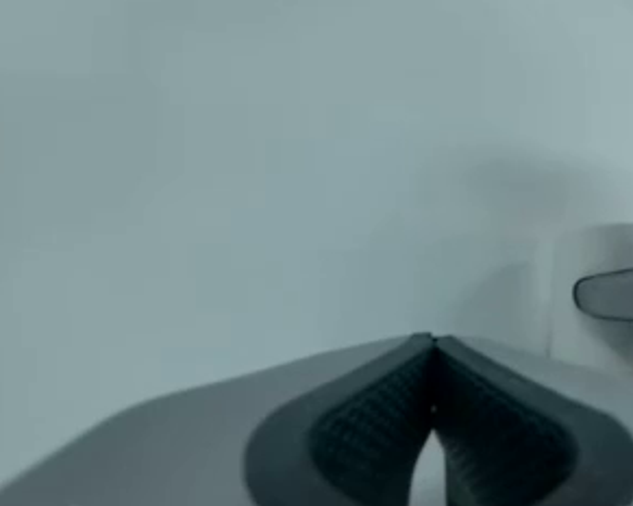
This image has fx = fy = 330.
Is the spot at (344,246) in excess of 10 centimetres from the lens? (Y/N)
Y.
Between the spot at (314,307) and the spot located at (614,263), what's the distance? No need to be exact. Don't use digits.
Twenty centimetres.
how far apart the spot at (344,246) and the spot at (218,192)
No need to be exact. Don't use digits.
Eight centimetres.
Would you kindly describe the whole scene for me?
The tips of a dark gripper meet near the bottom of the view, in front of a pale, mostly plain surface with a bluish-grey tint. A smooth grey shape lies behind the gripper, and a pale object with a dark-outlined grey part is partly visible at the right edge. The image is rather blurry, with soft shadows on the right.
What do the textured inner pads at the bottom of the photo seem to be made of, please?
They seem to be made of dark rubber or a similar soft plastic.
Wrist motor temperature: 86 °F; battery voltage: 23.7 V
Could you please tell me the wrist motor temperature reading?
The wrist motor temperature is 86 °F.
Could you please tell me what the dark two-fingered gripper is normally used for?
Grasping and holding objects
Find the depth of the spot located at (614,263). No need to be exact. Don't use digits.
Sixteen centimetres.
